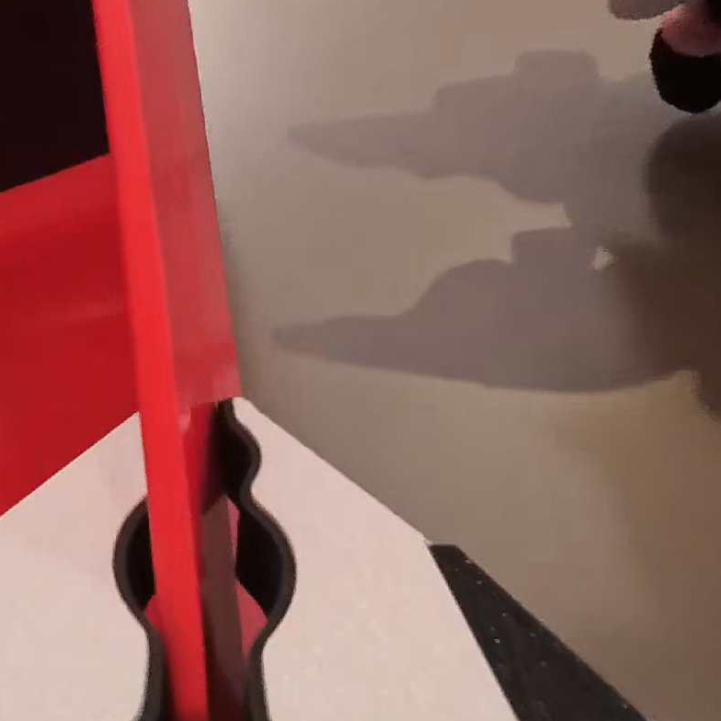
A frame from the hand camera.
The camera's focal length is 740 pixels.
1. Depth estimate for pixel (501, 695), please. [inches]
3.0 in
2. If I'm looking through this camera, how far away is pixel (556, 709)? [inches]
3.0 in
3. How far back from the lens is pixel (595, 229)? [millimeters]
292 mm
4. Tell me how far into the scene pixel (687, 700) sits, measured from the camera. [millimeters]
231 mm
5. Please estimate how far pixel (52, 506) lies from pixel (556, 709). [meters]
0.065 m
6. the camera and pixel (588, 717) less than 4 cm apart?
No
